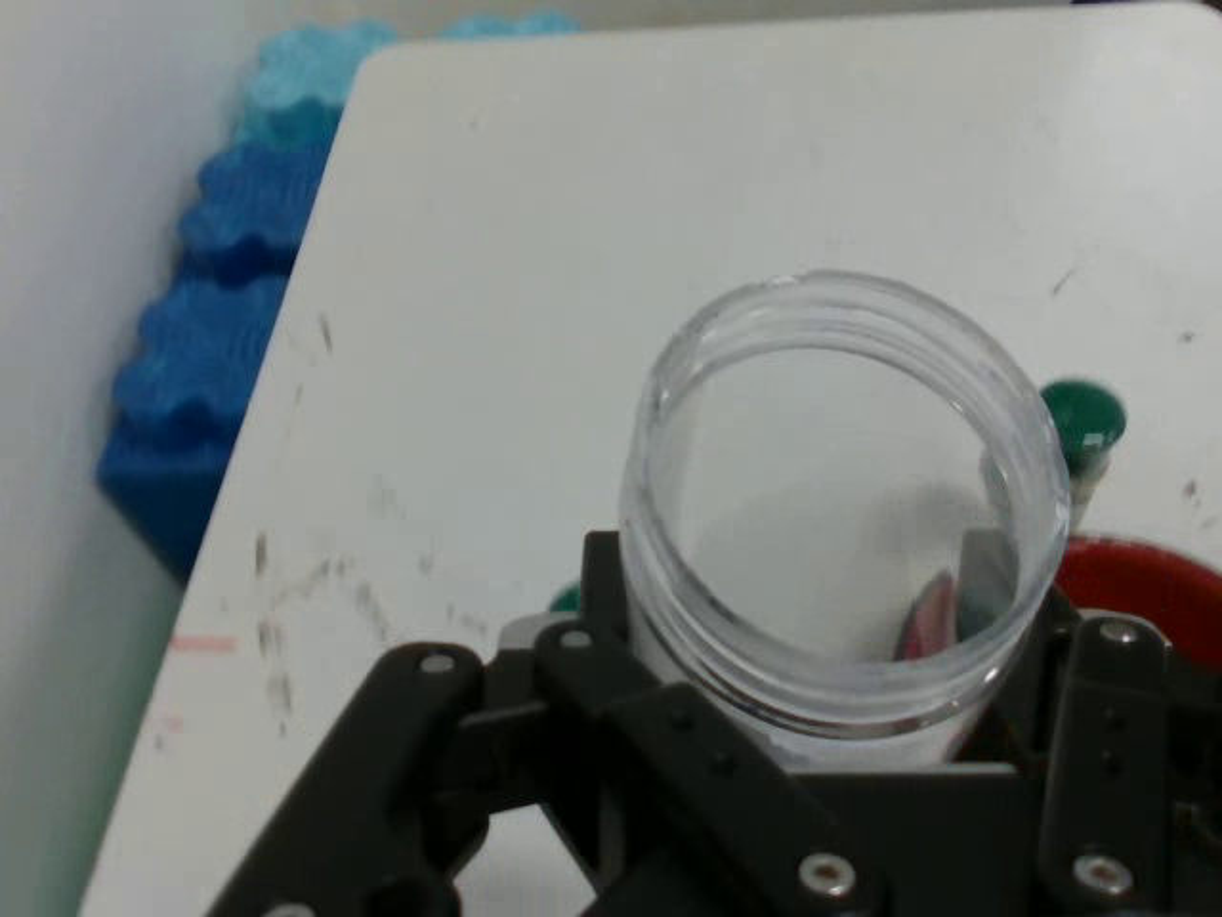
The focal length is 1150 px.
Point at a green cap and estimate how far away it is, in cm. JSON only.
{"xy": [1089, 415], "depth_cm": 45.8}
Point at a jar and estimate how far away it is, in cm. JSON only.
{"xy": [825, 415], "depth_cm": 19.0}
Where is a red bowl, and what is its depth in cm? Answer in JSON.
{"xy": [1127, 577], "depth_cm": 47.3}
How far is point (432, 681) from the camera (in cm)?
13.8
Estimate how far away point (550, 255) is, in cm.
69.6
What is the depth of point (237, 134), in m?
0.916
